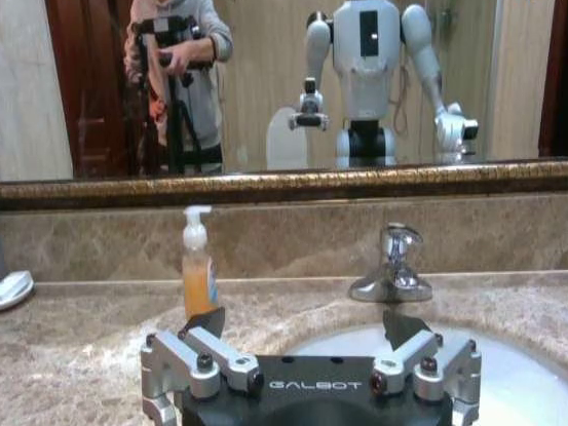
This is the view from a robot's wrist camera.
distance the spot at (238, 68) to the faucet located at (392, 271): 227.4 centimetres
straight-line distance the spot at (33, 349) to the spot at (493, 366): 66.0 centimetres
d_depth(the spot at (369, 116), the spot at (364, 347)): 59.5 centimetres
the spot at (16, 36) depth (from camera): 95.1 centimetres
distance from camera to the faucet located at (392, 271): 49.2 centimetres
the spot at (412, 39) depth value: 112.8 centimetres
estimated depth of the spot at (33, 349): 49.1 centimetres
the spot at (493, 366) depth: 45.4 centimetres
